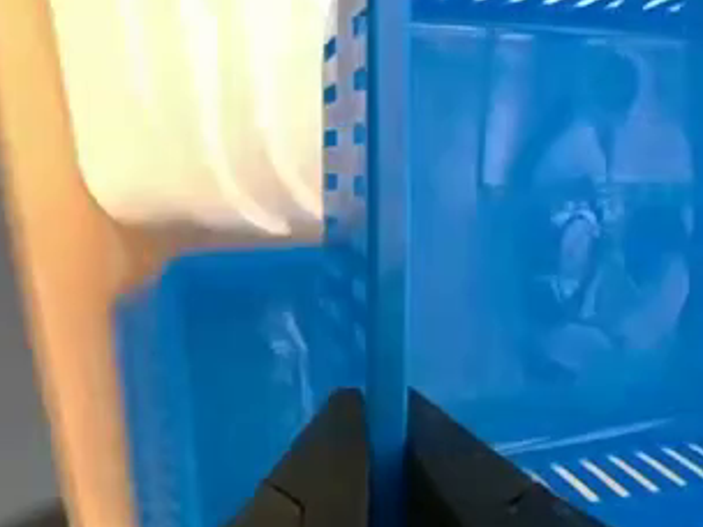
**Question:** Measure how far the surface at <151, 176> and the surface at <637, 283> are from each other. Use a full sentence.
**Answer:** The direct distance between the surface at <151, 176> and the surface at <637, 283> works out to 0.149 metres.

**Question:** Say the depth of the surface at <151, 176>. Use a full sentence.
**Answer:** The camera sees the surface at <151, 176> at a depth of 0.235 metres.

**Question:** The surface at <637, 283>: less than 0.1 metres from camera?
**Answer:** no

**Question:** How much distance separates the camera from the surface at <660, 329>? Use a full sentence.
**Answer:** From the lens, the surface at <660, 329> is about 0.222 metres away.

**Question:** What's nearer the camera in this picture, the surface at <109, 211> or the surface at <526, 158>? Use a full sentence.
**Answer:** In this photo, of the surface at <109, 211> and the surface at <526, 158>, the one closer to the camera is the surface at <526, 158>.

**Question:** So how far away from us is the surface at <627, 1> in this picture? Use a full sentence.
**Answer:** From where the picture was taken, the surface at <627, 1> is about 0.191 metres away.

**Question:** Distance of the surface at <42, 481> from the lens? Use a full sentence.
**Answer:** The surface at <42, 481> appears at a camera distance of 0.379 metres.

